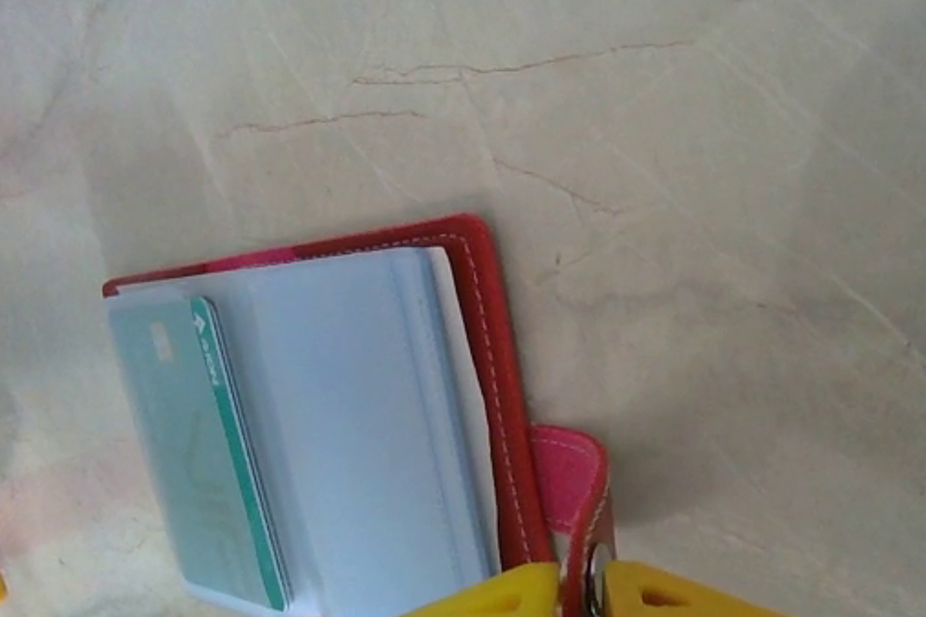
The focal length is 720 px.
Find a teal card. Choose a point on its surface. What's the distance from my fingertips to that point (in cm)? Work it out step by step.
Where the fingertips would meet: pixel (579, 603), depth ≈ 9.3 cm
Teal card: pixel (167, 339), depth ≈ 18.8 cm
Forward = object depth - fingertip depth = 18.8 - 9.3 = 9.5 cm
Right of the fingertips ≈ -10.7 cm
Down from the fingertips ≈ -3.3 cm
Straight-line distance = √(forward² + right² + down²) = √(9.5² + (-10.7)² + (-3.3)²) = 14.7 cm
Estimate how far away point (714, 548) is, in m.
0.122
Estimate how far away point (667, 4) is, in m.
0.105
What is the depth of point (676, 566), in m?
0.127
